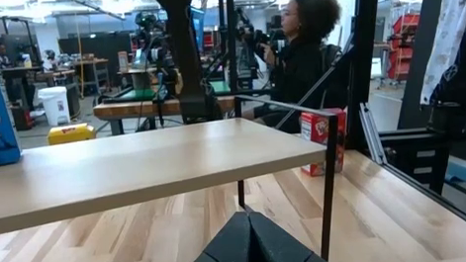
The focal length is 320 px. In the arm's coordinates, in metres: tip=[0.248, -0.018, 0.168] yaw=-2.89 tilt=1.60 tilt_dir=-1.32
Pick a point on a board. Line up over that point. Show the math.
Board: pixel (101, 174)
Going straight down, the gripper lands: below the picture
Offset right in the picture: about -0.122 m
Offset up in the picture: about 0.174 m
Picture right, in the arm's axes = (cos(yaw), sin(yaw)) = (cos(-2.89), sin(-2.89)) = (-0.969, -0.249)
Picture up, in the arm's axes = (-sin(yaw), cos(yaw)) = (0.249, -0.969)
Move = offset right * picture right + offset up * picture up = -0.122 * (-0.969, -0.249) + 0.174 * (0.249, -0.969) = (0.162, -0.138) m
New position = tip + move = (0.248, -0.018) + (0.162, -0.138) = (0.410, -0.156) m
Length of the move = sqrt(0.162^2 + (-0.138)^2) = 0.213 m
Lined up already (within 0.02 m)? 0.213 >= 0.02, so no
